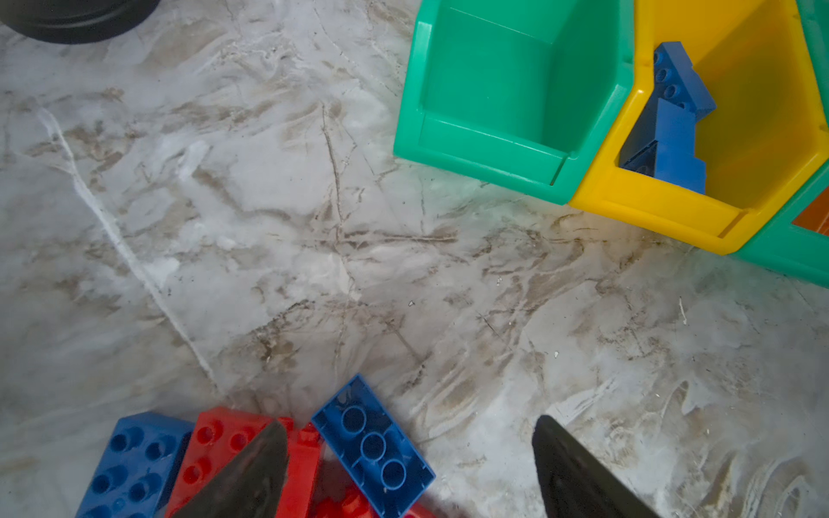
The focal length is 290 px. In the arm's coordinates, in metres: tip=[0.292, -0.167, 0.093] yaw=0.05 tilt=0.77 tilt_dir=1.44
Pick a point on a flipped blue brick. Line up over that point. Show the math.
Flipped blue brick: at (374, 448)
Spot straight below the gripper: (386, 401)
Gap right in the image ≈ -0.007 m
Gap up in the image ≈ -0.020 m
Image right, in the arm's axes = (cos(yaw), sin(yaw)) = (cos(0.05), sin(0.05)) = (0.999, 0.050)
Image up, in the arm's axes = (-sin(yaw), cos(yaw)) = (-0.050, 0.999)
Move = gap right · image right + gap up · image up = -0.007 · (0.999, 0.050) + (-0.020) · (-0.050, 0.999) = (-0.006, -0.020) m
Target = tip + move = (0.292, -0.167) + (-0.006, -0.020) = (0.286, -0.187) m
Distance to move = √((-0.006)² + (-0.020)²) = 0.021 m
Already lined up (within 0.02 m)? 0.021 ≥ 0.02, so no
